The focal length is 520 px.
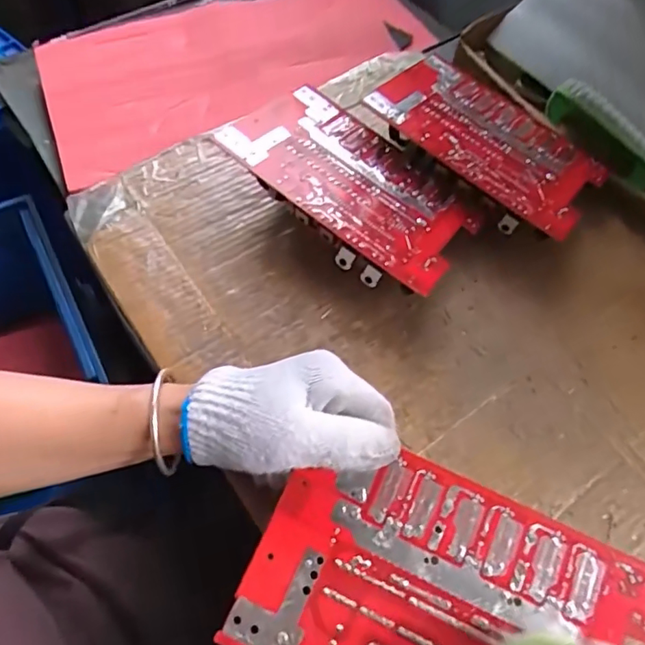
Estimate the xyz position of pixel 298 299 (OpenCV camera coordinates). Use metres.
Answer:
(-0.018, -0.018, 0.406)

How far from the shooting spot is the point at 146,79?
0.663m

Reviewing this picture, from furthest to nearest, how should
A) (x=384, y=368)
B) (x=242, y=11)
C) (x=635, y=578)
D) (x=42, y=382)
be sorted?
1. (x=242, y=11)
2. (x=384, y=368)
3. (x=42, y=382)
4. (x=635, y=578)

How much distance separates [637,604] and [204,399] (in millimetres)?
251

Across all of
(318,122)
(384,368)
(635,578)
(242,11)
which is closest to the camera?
(635,578)

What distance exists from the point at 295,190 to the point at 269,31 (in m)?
0.416

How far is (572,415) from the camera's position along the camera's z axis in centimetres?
37.1

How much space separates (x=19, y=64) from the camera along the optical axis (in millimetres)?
692

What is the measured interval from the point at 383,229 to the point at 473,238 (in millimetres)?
82

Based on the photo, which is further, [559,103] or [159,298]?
[559,103]

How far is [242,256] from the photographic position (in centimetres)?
42.6

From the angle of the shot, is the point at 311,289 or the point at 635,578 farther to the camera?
the point at 311,289

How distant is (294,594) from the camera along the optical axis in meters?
0.272

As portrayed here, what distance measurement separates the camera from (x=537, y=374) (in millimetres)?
386

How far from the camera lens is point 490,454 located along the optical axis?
0.356 meters

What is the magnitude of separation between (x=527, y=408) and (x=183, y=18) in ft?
2.089

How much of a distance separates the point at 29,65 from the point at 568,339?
2.388ft

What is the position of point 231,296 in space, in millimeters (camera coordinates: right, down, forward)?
(-71, -20, 404)

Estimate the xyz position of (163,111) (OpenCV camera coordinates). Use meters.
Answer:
(-0.184, -0.245, 0.609)

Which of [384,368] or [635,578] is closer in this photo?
[635,578]

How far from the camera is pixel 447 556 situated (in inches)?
10.91

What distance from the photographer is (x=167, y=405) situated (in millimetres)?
303

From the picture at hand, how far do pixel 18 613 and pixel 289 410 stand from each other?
0.147 m
